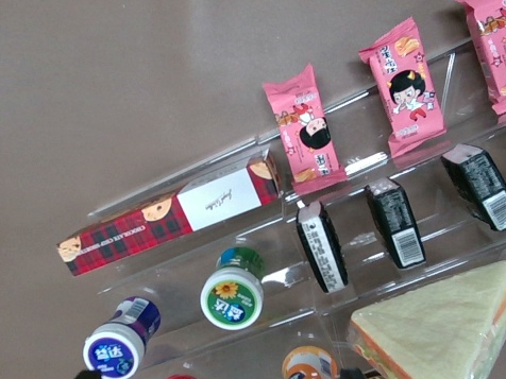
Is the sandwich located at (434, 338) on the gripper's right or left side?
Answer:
That's right.
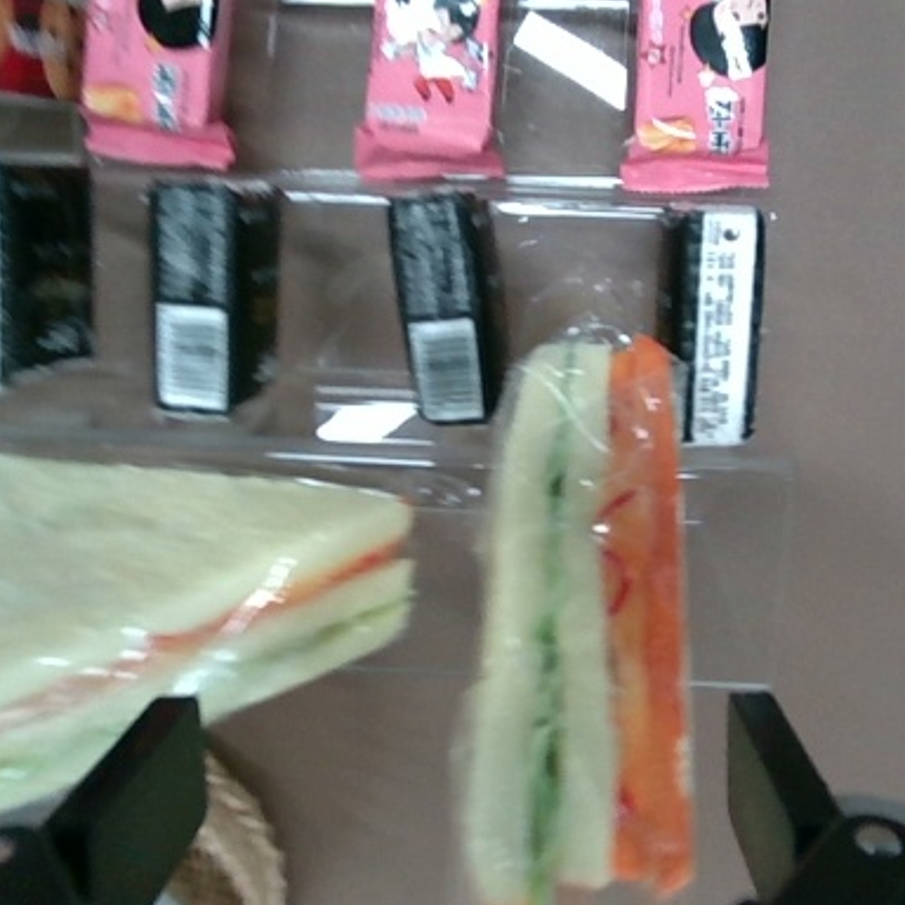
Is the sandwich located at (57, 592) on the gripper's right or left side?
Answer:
That's left.
